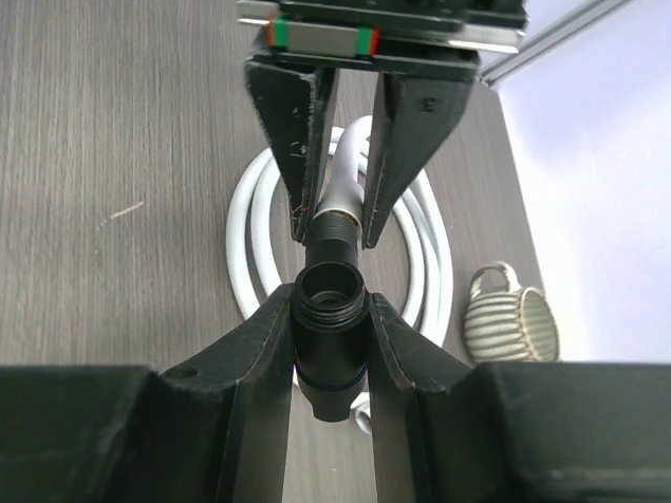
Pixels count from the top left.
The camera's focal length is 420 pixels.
<question>Tell me how far into the scene the spot at pixel x=322, y=431 sits, measured from the camera.</question>
<answer>In camera coordinates, the spot at pixel x=322, y=431 has a depth of 0.319 metres.</answer>
<question>Tell me how far into the scene the spot at pixel x=572, y=25 sits, measured from the camera.</question>
<answer>In camera coordinates, the spot at pixel x=572, y=25 has a depth of 0.652 metres.</answer>
<question>Tell me how far into the scene the spot at pixel x=254, y=262 sits, measured from the camera.</question>
<answer>In camera coordinates, the spot at pixel x=254, y=262 has a depth of 0.316 metres.</answer>
<question>Tell me how far into the scene the spot at pixel x=69, y=150 sits, measured from the camera.</question>
<answer>In camera coordinates, the spot at pixel x=69, y=150 has a depth of 0.255 metres.</answer>
